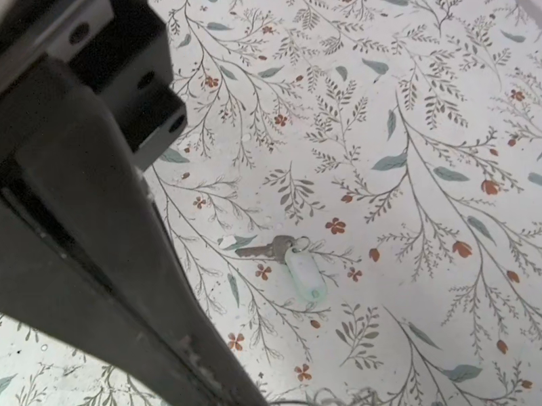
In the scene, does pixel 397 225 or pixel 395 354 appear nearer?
pixel 395 354

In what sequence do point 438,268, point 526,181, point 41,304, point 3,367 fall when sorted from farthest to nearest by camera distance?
point 526,181 > point 438,268 > point 3,367 > point 41,304

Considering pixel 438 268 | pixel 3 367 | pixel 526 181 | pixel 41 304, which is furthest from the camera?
pixel 526 181

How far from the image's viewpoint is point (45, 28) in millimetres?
94

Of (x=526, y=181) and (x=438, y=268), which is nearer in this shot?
(x=438, y=268)

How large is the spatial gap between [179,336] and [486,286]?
36.3cm

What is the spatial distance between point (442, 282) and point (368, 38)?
295 millimetres

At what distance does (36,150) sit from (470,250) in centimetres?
40.3

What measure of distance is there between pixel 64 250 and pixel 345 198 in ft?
1.202

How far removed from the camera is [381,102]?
20.23 inches

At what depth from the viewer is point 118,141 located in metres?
0.090

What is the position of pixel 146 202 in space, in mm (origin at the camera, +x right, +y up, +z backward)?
(-27, 0, -95)

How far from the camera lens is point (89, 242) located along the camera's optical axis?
0.089 meters

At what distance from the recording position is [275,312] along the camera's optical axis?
36.9cm

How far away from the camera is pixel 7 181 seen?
84 mm

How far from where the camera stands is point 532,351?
37.9cm

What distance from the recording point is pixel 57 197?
85mm

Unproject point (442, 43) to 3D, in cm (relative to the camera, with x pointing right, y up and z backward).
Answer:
(18.6, 16.7, -57.4)

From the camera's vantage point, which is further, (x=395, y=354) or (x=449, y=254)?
(x=449, y=254)

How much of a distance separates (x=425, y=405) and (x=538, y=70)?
0.387 m

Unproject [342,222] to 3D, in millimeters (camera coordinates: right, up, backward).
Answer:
(59, -18, -424)

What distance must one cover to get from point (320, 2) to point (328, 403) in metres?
0.457

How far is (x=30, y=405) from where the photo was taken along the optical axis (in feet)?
0.995
